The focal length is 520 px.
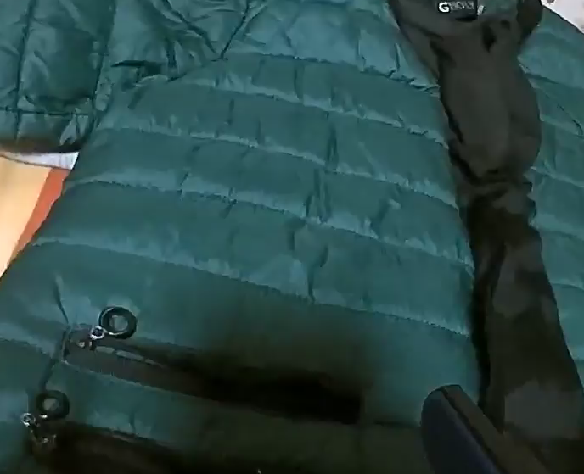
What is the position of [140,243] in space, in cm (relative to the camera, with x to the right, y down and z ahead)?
(-6.5, 0.3, 21.9)

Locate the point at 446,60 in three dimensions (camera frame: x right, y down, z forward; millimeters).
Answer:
(114, -125, 351)

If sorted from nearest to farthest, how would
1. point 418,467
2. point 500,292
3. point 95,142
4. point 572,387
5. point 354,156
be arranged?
point 418,467 → point 572,387 → point 500,292 → point 95,142 → point 354,156

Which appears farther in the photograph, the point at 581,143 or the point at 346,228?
the point at 581,143

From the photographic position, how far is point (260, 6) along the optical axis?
35.6 cm

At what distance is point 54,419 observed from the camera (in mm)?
158

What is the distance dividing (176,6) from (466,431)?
1.161 ft

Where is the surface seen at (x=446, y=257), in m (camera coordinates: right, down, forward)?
(0.078, 0.010, 0.257)

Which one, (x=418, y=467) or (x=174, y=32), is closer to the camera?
(x=418, y=467)

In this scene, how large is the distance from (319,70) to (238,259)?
6.74 inches

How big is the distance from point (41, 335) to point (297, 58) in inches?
9.99

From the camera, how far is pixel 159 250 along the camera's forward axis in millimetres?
218

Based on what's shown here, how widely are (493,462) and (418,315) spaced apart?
0.467 feet

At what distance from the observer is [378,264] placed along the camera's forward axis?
9.51 inches

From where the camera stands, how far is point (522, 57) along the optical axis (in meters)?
0.380

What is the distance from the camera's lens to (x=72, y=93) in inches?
10.89

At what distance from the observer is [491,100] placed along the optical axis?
1.084 feet

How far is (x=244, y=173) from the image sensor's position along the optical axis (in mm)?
264

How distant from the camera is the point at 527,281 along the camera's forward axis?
250mm

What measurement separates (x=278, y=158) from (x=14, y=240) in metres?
0.145

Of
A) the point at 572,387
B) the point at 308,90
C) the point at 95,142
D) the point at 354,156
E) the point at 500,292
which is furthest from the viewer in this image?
the point at 308,90

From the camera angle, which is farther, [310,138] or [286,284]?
[310,138]

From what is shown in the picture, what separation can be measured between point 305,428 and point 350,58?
0.261 meters
